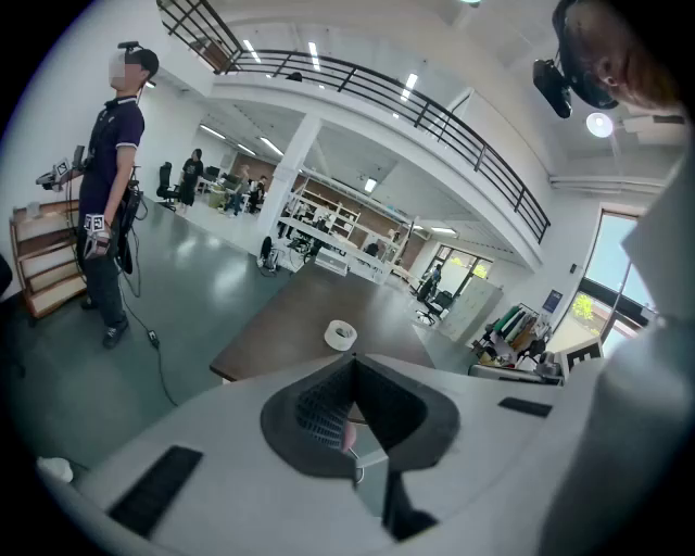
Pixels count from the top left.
Can you tell me which is farther away, the spot at pixel (298, 272) or the spot at pixel (422, 175)?
The spot at pixel (422, 175) is the farther one.

Can you tell me which is farther away, the spot at pixel (237, 300) or the spot at pixel (298, 138)?
The spot at pixel (298, 138) is the farther one.

Can you tell me which is farther away, the spot at pixel (400, 155) or the spot at pixel (274, 359)?
The spot at pixel (400, 155) is the farther one.

Depth of the spot at pixel (308, 310) from the viewer? A rough figure will do.
I'd say 69 centimeters.

